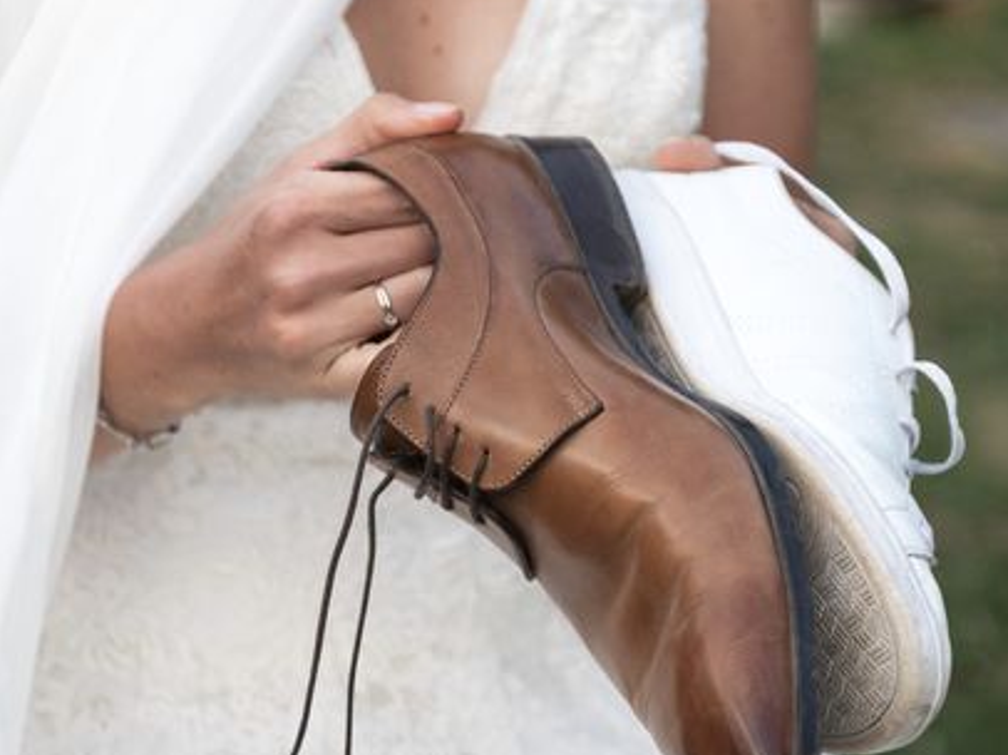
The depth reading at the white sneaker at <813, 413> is 124 cm.
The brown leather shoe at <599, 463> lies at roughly 122 cm from the camera.
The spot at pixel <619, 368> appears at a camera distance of 124 cm.
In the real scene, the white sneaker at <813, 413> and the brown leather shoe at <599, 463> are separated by 9 cm, point to point.
